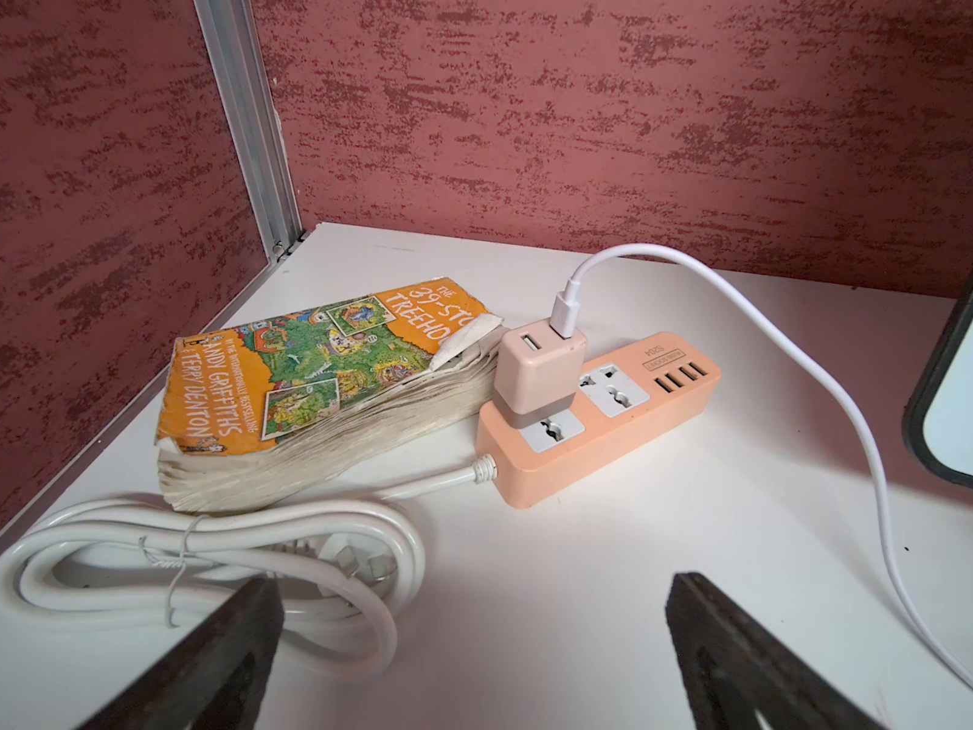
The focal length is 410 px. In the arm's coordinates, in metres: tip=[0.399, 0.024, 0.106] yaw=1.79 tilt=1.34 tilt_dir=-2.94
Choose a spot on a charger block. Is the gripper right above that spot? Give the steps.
Charger block: pixel (540, 373)
Where the gripper would land: (460, 710)
Error right in the image: about 0.034 m
Error up in the image: about 0.107 m
Image right, in the arm's axes = (cos(yaw), sin(yaw)) = (cos(1.79), sin(1.79)) = (-0.217, 0.976)
Image up, in the arm's axes = (-sin(yaw), cos(yaw)) = (-0.976, -0.217)
Move = error right * image right + error up * image up = 0.034 * (-0.217, 0.976) + 0.107 * (-0.976, -0.217) = (-0.112, 0.010) m
Target = tip + move = (0.399, 0.024) + (-0.112, 0.010) = (0.287, 0.034) m
Distance to move = sqrt((-0.112)^2 + 0.010^2) = 0.112 m
Lined up (within 0.02 m)? 0.112 >= 0.02, so no
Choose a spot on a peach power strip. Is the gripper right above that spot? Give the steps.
Peach power strip: pixel (602, 435)
Where the gripper would land: (460, 710)
Error right in the image: about 0.074 m
Error up in the image: about 0.105 m
Image right, in the arm's axes = (cos(yaw), sin(yaw)) = (cos(1.79), sin(1.79)) = (-0.217, 0.976)
Image up, in the arm's axes = (-sin(yaw), cos(yaw)) = (-0.976, -0.217)
Move = error right * image right + error up * image up = 0.074 * (-0.217, 0.976) + 0.105 * (-0.976, -0.217) = (-0.119, 0.049) m
Target = tip + move = (0.399, 0.024) + (-0.119, 0.049) = (0.280, 0.073) m
Distance to move = sqrt((-0.119)^2 + 0.049^2) = 0.129 m
Lined up (within 0.02 m)? 0.129 >= 0.02, so no
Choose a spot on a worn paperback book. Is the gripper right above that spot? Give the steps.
Worn paperback book: pixel (300, 373)
Where the gripper would land: (460, 710)
Error right in the image: about -0.100 m
Error up in the image: about 0.144 m
Image right, in the arm's axes = (cos(yaw), sin(yaw)) = (cos(1.79), sin(1.79)) = (-0.217, 0.976)
Image up, in the arm's axes = (-sin(yaw), cos(yaw)) = (-0.976, -0.217)
Move = error right * image right + error up * image up = -0.100 * (-0.217, 0.976) + 0.144 * (-0.976, -0.217) = (-0.119, -0.129) m
Target = tip + move = (0.399, 0.024) + (-0.119, -0.129) = (0.280, -0.105) m
Distance to move = sqrt((-0.119)^2 + (-0.129)^2) = 0.176 m
Lined up (within 0.02 m)? 0.176 >= 0.02, so no
